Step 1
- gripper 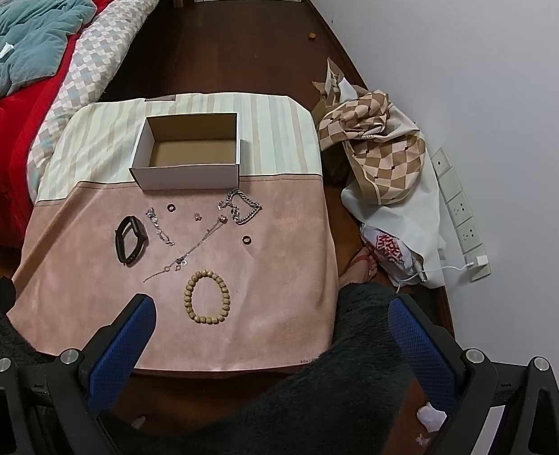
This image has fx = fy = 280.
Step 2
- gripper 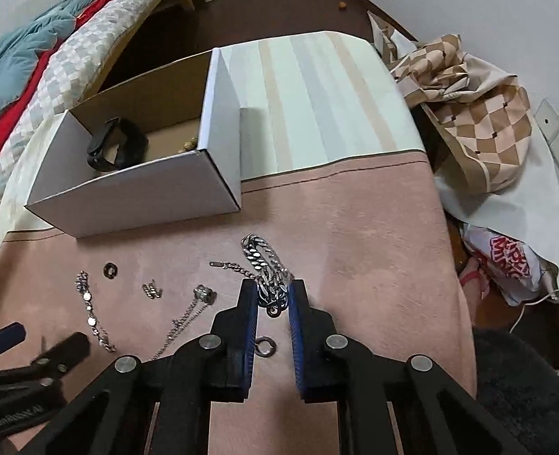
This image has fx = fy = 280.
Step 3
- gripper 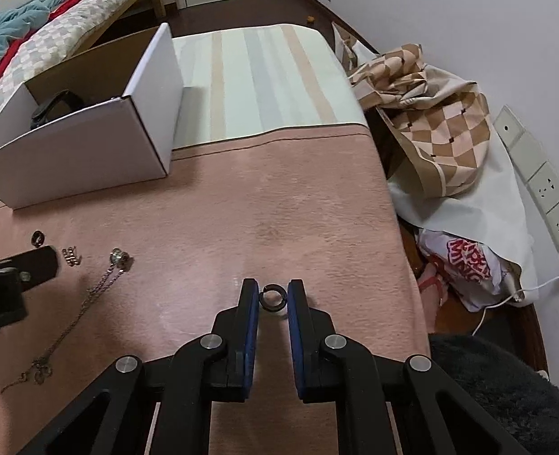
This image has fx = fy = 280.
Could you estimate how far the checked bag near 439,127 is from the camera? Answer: Approximately 52.4 cm.
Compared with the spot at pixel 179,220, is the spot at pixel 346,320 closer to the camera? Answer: Yep.
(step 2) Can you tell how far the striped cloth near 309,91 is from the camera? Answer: Approximately 24.5 cm.
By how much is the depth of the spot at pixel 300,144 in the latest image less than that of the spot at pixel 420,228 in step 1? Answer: 57.9 cm.
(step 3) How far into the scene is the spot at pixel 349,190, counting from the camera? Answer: Approximately 17.2 cm.
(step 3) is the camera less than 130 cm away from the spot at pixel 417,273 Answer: Yep.
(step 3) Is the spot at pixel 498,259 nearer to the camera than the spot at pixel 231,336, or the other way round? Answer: The spot at pixel 231,336.
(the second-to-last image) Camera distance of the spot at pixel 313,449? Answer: Approximately 12.7 cm.
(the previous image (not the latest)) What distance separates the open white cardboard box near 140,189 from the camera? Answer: Approximately 16.4 cm.
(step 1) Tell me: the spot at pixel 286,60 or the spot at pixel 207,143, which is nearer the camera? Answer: The spot at pixel 207,143.
